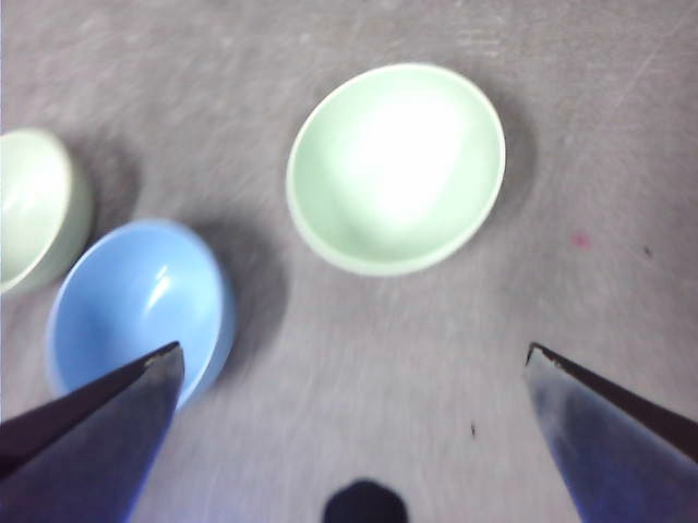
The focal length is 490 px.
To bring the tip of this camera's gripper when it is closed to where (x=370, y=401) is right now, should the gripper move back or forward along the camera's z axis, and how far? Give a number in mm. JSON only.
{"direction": "forward", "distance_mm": 191}

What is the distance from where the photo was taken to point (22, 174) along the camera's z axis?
0.434 m

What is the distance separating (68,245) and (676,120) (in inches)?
17.36

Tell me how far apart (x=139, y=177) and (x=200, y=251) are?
146mm

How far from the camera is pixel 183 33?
0.458 m

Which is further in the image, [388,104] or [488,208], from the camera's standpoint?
[388,104]

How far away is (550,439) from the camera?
108 millimetres

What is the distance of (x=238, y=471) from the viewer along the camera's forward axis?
1.111 feet

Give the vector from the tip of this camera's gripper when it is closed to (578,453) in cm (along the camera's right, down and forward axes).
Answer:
(4.3, 1.2, -3.8)

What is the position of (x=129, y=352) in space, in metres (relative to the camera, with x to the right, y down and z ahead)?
(-0.176, 0.071, 0.380)

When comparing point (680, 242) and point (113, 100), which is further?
point (113, 100)

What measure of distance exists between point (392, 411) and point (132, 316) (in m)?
0.216

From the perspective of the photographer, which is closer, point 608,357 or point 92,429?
point 92,429

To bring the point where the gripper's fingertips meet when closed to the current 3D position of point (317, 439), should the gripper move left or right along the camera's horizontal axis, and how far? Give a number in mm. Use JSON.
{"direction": "left", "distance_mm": 26}

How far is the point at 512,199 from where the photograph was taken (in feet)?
1.083

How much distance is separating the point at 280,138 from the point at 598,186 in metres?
0.236

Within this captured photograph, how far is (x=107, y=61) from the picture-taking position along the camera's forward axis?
479 mm

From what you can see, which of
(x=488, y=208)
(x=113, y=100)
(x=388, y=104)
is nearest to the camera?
(x=488, y=208)

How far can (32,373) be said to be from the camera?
41.3 centimetres

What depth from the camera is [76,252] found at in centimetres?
40.3

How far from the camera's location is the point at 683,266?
0.290 m

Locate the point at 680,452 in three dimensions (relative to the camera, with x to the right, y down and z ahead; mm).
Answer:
(46, 28, 70)

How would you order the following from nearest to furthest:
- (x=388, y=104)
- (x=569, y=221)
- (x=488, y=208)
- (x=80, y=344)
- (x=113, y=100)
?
(x=488, y=208), (x=569, y=221), (x=388, y=104), (x=80, y=344), (x=113, y=100)

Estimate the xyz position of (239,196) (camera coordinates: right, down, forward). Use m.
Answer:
(-0.095, -0.051, 0.395)

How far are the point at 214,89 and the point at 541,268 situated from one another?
31.0 centimetres

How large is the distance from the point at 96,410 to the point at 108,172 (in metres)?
0.415

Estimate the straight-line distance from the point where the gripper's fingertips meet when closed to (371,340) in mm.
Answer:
204
